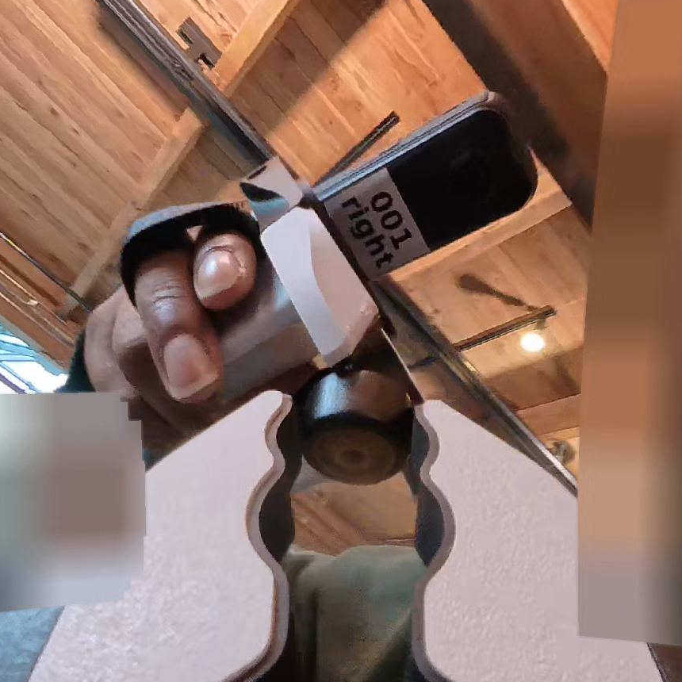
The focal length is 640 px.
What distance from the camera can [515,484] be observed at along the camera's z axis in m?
0.097

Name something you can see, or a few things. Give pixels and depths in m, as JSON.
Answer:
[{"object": "small wheel", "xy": [350, 433], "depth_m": 0.129}]

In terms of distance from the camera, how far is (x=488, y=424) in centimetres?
387.0

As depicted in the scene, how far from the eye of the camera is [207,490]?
0.096m

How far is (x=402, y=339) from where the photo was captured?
403.3 cm

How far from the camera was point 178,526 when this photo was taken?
0.088 metres

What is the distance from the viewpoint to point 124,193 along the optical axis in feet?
14.193
